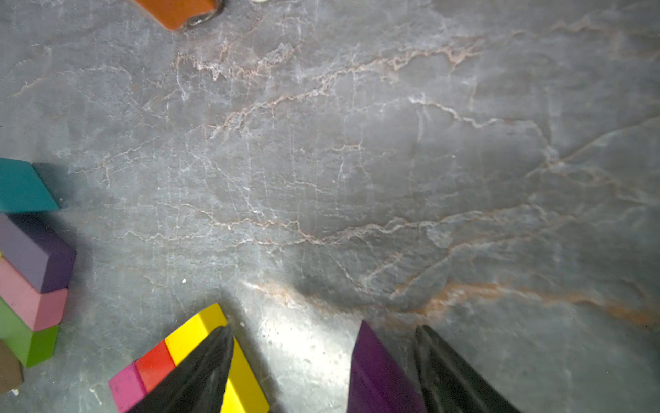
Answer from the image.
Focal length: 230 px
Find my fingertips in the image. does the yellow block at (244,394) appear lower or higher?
Lower.

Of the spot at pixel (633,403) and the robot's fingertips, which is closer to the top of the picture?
The robot's fingertips.

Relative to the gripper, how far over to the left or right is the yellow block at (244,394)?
Left by 0.041 metres.

